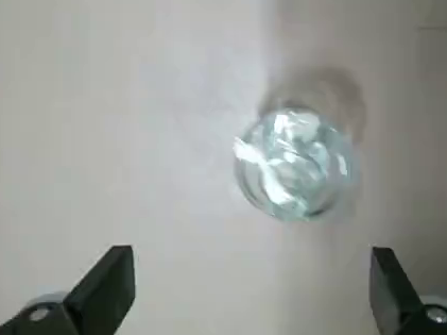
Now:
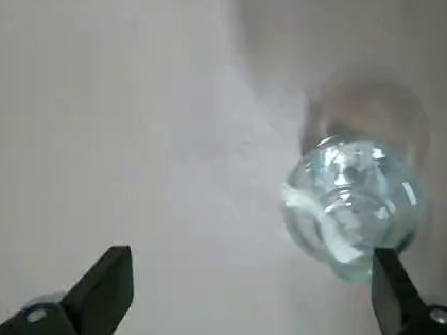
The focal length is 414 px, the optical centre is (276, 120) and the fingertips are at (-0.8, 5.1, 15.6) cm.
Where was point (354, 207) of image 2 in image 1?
[293, 165]
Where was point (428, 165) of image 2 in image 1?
[363, 143]
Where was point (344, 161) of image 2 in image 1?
[292, 128]
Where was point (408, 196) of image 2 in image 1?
[339, 164]
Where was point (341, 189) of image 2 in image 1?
[285, 150]
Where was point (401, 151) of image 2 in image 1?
[341, 129]
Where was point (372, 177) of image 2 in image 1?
[313, 144]
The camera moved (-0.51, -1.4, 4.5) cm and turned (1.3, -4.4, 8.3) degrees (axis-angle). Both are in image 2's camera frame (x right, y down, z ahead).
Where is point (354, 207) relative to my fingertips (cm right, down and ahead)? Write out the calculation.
In image 1: (293, 165)
Lens distortion: small
With the camera's turn undone = (293, 165) rotated by (-1.3, 4.4, -8.3) degrees = (332, 170)
Disparity in y = 170 - 207 = -37 px
Pixels from centre = 170 - 120 = 50 px
Depth = (focal length · move down - pixels from centre · move ahead) / disparity = (414 · (-1.4) - 50 · 4.5) / (-37) = (-579.6 - 225) / (-37) = -804.6 / (-37) = 21.7 cm
Right of the camera = (x - centre x) · depth / focal length = (354 - 276) · 21.7 / 414 = 4.1 cm
Down from the camera = (y - centre y) · depth / focal length = (207 - 120) · 21.7 / 414 = 4.6 cm
From the fingertips = (right, down, depth) - fingertips = (4.1, 4.6, 21.7) - (-0.8, 5.1, 15.6) = (4.9, -0.5, 6.1) cm
Between the fingers? no
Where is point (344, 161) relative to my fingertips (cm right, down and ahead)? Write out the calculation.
In image 1: (292, 128)
Lens distortion: small
With the camera's turn undone = (292, 128) rotated by (-1.3, 4.4, -8.3) degrees = (326, 133)
Disparity in y = 133 - 161 = -28 px
Pixels from centre = 133 - 120 = 13 px
Depth = (focal length · move down - pixels from centre · move ahead) / disparity = (414 · (-1.4) - 13 · 4.5) / (-28) = (-579.6 - 58.5) / (-28) = -638.1 / (-28) = 22.8 cm
Right of the camera = (x - centre x) · depth / focal length = (344 - 276) · 22.8 / 414 = 3.7 cm
Down from the camera = (y - centre y) · depth / focal length = (161 - 120) · 22.8 / 414 = 2.3 cm
From the fingertips = (right, down, depth) - fingertips = (3.7, 2.3, 22.8) - (-0.8, 5.1, 15.6) = (4.5, -2.8, 7.2) cm
Between the fingers? no
